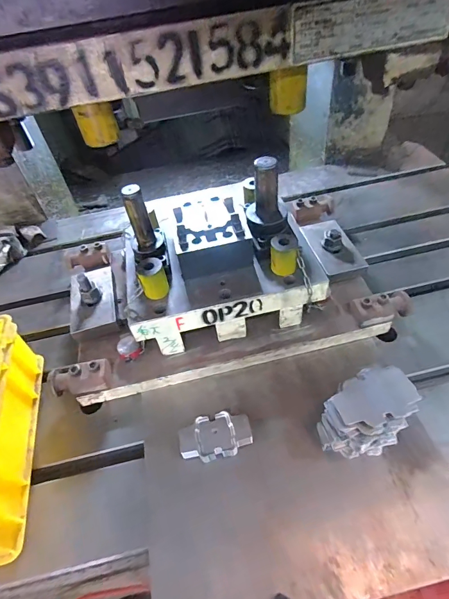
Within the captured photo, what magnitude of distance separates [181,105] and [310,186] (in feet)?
4.011

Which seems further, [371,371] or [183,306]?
[183,306]

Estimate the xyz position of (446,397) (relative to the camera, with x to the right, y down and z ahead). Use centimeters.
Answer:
(35.3, 15.7, 56.9)

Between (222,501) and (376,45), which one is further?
(222,501)

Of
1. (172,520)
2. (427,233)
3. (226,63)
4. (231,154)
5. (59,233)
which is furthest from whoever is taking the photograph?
(231,154)

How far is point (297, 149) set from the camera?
1371 millimetres

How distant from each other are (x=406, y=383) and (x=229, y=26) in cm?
46.1

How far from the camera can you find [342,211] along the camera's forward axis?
38.24 inches

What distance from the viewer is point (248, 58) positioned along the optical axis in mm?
337

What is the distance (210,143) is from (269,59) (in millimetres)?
1828

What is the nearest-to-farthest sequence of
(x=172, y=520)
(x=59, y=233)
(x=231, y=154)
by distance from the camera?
(x=172, y=520), (x=59, y=233), (x=231, y=154)

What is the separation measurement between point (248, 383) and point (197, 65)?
0.454m

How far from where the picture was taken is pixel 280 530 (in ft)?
1.534

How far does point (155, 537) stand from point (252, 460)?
0.163 m

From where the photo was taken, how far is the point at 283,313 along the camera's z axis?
2.023ft

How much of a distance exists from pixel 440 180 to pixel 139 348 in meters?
0.912

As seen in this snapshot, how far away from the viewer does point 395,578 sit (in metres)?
0.431

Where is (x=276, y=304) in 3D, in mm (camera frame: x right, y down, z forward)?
(85, 8, 592)

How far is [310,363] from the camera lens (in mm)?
630

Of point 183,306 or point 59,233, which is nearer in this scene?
point 183,306

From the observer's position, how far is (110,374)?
60.0 centimetres

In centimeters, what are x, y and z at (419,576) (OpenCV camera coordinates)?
(23.7, 33.5, 43.3)

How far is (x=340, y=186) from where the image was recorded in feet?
3.257
